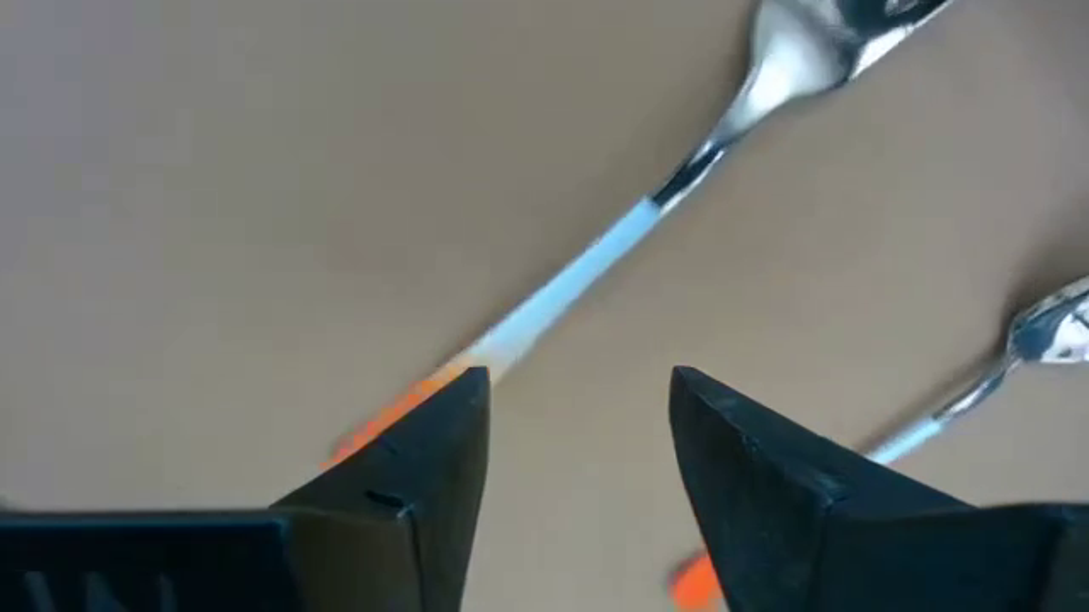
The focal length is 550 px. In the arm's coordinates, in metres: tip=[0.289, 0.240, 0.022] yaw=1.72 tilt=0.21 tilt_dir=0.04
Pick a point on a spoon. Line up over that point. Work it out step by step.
Spoon: at (1021, 347)
Spot straight below the gripper: (592, 331)
Gap right in the picture ~ 0.105 m
Gap up in the picture ~ -0.005 m
Picture right, in the arm's axes = (cos(yaw), sin(yaw)) = (cos(1.72), sin(1.72)) = (-0.149, 0.989)
Picture up, in the arm's axes = (-sin(yaw), cos(yaw)) = (-0.989, -0.149)
Move = gap right * picture right + gap up * picture up = 0.105 * (-0.149, 0.989) + (-0.005) * (-0.989, -0.149) = (-0.011, 0.105) m
Goal = tip + move = (0.289, 0.240) + (-0.011, 0.105) = (0.278, 0.345) m
Distance to move = sqrt((-0.011)**2 + 0.105**2) = 0.106 m
Lined up before the move (within 0.02 m)? 0.106 >= 0.02, so no
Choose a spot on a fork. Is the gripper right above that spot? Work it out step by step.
Fork: at (683, 187)
Spot straight below the gripper: (592, 331)
Gap right in the picture ~ 0.016 m
Gap up in the picture ~ 0.035 m
Picture right, in the arm's axes = (cos(yaw), sin(yaw)) = (cos(1.72), sin(1.72)) = (-0.149, 0.989)
Picture up, in the arm's axes = (-sin(yaw), cos(yaw)) = (-0.989, -0.149)
Move = gap right * picture right + gap up * picture up = 0.016 * (-0.149, 0.989) + 0.035 * (-0.989, -0.149) = (-0.037, 0.011) m
Goal = tip + move = (0.289, 0.240) + (-0.037, 0.011) = (0.252, 0.251) m
Distance to move = sqrt((-0.037)**2 + 0.011**2) = 0.039 m
Lined up (within 0.02 m)? 0.039 >= 0.02, so no
